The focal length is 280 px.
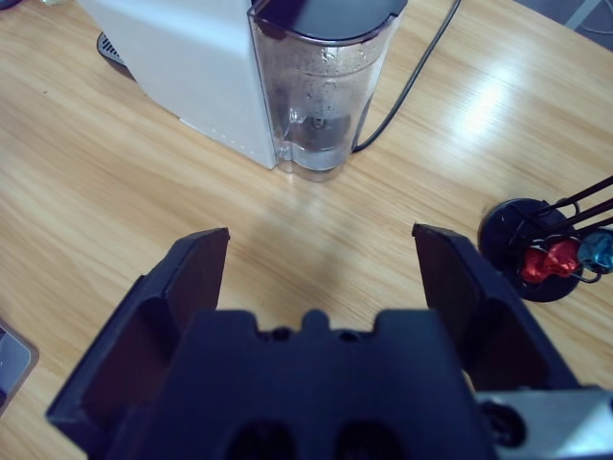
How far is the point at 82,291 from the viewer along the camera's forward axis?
0.27 metres

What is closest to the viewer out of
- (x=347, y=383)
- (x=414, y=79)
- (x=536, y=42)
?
(x=347, y=383)

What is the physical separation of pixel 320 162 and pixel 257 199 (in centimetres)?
7.9

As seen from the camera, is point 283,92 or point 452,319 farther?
point 283,92

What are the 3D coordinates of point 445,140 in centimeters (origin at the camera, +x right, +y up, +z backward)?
(15.3, 12.0, -33.2)

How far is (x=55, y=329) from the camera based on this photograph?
0.862 feet

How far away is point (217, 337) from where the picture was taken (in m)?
0.05

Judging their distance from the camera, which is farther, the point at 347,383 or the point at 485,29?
the point at 485,29

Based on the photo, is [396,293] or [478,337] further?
[396,293]

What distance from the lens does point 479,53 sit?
1.207ft

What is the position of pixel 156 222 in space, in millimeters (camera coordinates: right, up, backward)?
(-163, 21, -293)

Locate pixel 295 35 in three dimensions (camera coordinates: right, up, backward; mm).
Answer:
(-10, 111, -152)

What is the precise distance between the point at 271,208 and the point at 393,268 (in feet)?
0.46

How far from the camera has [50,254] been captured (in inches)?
11.05

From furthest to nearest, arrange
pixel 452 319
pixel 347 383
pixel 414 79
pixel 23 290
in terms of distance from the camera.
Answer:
pixel 414 79 → pixel 23 290 → pixel 452 319 → pixel 347 383

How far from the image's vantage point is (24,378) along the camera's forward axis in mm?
248

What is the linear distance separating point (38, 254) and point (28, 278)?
0.082ft

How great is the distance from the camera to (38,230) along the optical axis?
0.941 ft

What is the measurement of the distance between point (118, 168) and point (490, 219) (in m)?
0.40

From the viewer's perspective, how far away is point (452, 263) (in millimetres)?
91

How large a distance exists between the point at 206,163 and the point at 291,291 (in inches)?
6.69

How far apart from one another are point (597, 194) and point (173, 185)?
0.48 metres

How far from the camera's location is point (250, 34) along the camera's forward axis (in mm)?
164
